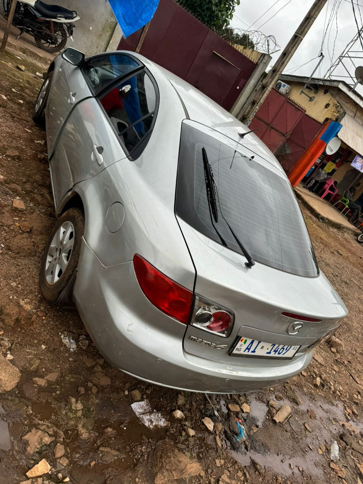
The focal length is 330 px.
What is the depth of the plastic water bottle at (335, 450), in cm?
261.1
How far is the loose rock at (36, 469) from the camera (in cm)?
150.5
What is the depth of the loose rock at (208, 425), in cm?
221.5
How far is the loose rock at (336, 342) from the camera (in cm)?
397.3
